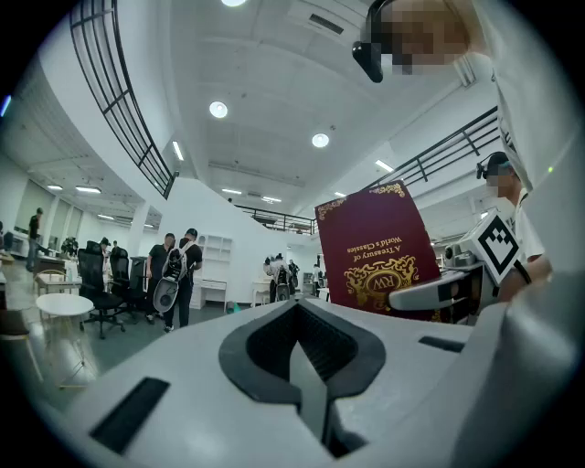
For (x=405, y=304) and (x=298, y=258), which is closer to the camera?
(x=405, y=304)

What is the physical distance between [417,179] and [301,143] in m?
4.17

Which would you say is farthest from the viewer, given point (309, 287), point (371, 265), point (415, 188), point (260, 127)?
point (309, 287)

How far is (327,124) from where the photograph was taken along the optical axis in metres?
3.88

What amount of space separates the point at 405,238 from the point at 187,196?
190.01 inches

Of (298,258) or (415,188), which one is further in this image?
(298,258)

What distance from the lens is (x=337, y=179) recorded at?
5.99m

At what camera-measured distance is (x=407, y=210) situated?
175 mm

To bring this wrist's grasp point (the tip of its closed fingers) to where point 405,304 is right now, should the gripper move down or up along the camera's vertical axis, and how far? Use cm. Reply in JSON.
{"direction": "down", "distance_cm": 3.4}

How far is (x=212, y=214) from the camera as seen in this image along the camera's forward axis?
3.66m

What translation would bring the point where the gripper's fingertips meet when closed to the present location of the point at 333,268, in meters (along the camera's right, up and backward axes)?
(0.057, -0.003, -0.105)

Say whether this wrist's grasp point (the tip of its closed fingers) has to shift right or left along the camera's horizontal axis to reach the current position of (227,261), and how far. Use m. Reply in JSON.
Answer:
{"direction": "left", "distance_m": 1.825}

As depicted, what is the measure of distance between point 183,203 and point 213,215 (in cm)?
102.0

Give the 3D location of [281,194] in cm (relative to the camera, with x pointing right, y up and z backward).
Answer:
(-68.8, 240.8, -825.6)

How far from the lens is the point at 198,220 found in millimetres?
3449

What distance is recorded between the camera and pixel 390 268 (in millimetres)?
172

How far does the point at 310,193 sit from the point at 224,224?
5.35 m

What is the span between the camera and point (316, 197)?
7.40 meters

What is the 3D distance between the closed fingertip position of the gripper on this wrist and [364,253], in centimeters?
13.1

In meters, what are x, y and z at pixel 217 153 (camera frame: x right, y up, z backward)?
(-3.522, 3.726, -5.384)

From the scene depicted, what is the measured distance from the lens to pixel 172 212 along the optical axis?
3196 mm

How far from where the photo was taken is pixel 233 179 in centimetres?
712.1

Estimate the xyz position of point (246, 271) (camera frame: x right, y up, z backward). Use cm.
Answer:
(-133.2, -109.9, -373.0)

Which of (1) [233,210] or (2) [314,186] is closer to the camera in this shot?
(1) [233,210]

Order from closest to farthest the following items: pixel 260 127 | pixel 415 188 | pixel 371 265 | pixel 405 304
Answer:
pixel 405 304, pixel 371 265, pixel 415 188, pixel 260 127

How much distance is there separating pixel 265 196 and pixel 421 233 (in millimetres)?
8927

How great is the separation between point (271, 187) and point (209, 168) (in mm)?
3539
